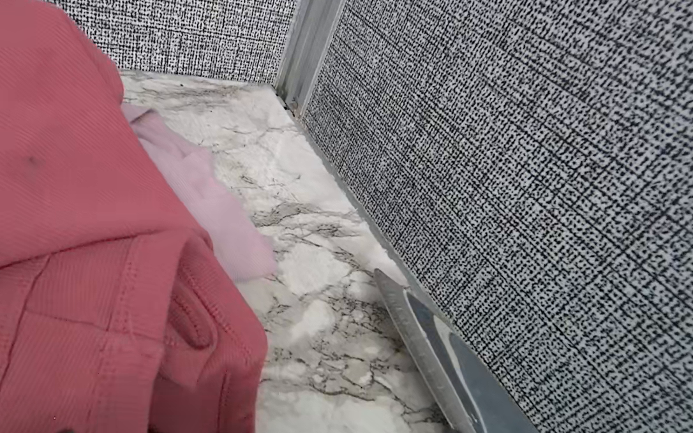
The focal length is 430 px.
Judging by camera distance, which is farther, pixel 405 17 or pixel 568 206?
pixel 405 17

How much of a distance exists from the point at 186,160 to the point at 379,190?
0.219m

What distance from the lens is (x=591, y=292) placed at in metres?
0.316

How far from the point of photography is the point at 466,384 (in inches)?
10.12

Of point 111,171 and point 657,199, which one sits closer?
point 111,171

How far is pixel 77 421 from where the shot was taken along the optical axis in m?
0.125

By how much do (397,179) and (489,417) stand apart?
0.777 feet

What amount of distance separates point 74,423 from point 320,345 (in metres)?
0.152

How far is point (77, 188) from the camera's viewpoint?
0.502 ft

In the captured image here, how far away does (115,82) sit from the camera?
0.620 ft

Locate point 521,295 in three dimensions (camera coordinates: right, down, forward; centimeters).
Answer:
(12.5, 5.5, 35.3)

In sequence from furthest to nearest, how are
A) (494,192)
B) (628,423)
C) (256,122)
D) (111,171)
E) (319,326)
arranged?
(256,122)
(494,192)
(628,423)
(319,326)
(111,171)

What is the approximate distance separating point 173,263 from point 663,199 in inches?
10.86

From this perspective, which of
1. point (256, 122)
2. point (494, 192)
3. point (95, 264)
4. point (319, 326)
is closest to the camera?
point (95, 264)

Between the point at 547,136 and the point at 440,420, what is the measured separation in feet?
0.638

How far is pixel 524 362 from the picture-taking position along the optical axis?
1.161 ft

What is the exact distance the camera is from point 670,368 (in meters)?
0.288

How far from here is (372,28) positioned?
1.504 feet

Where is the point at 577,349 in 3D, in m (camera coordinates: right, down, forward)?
(0.149, 0.084, 0.325)

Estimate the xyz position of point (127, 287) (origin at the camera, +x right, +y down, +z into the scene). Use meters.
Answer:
(-0.080, 0.024, 0.144)

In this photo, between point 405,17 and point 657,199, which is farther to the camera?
point 405,17

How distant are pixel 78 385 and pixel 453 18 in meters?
0.372

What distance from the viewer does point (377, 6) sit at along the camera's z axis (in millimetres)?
451
